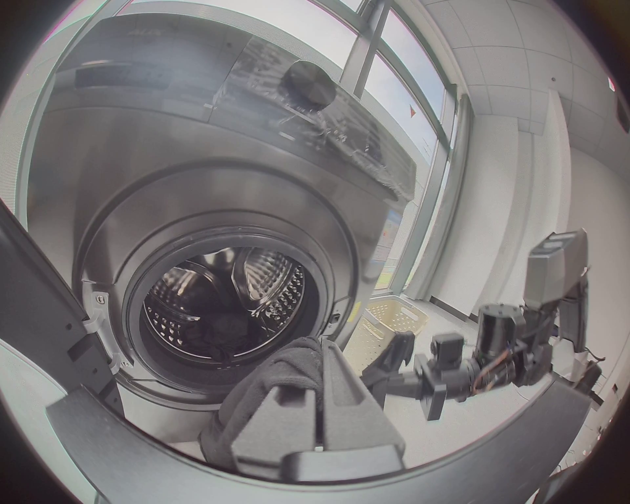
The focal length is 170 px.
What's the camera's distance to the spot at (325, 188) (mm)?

208 mm.

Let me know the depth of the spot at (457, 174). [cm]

154.6 cm.

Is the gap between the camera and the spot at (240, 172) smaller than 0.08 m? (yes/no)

No.

